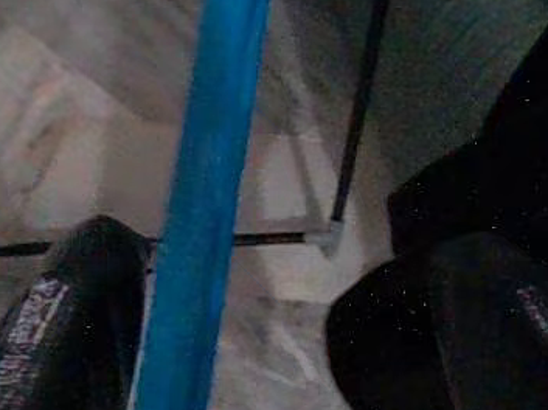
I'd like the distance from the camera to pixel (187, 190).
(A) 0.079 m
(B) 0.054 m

A

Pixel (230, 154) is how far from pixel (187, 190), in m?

0.008 m

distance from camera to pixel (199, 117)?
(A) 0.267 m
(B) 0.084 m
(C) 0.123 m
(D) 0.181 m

B

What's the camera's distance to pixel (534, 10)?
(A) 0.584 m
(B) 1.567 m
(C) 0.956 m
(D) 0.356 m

A

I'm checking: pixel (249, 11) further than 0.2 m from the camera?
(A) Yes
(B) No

B

